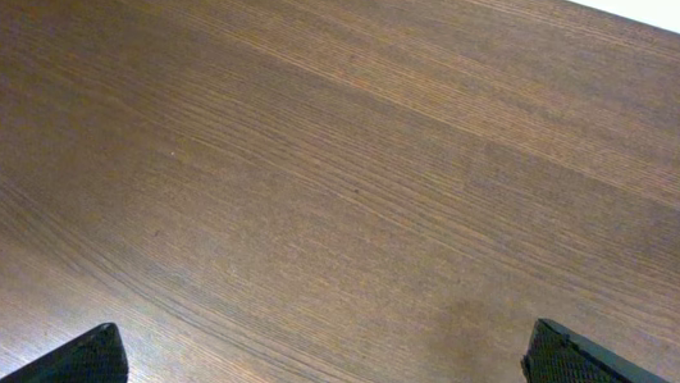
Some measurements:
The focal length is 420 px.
- Find the distance between the point at (252, 179) and the camera. Use millimetres. Roughly is fine. Answer in JSON.
- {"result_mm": 403}
- Find the distance between the point at (383, 151) and the camera. Use millimetres. Roughly is fine. Answer in JSON.
- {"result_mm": 392}
- Find the distance between the point at (450, 283) and the camera. Use millimetres. Roughly is fine. Answer in JSON.
- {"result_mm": 369}
- Find the distance between the point at (199, 104) and the camera. Use millimetres. Roughly is fine. Answer in JSON.
- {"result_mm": 420}
